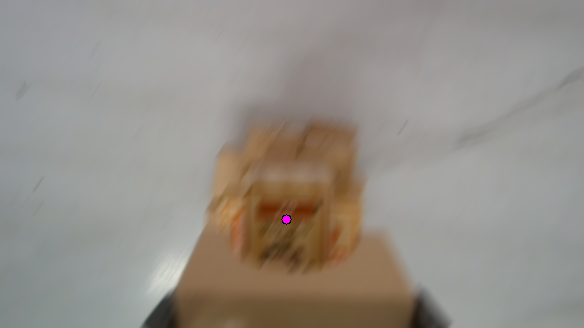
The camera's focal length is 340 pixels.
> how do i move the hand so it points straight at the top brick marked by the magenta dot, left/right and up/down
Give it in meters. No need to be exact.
left by 0.00m, up by 0.01m
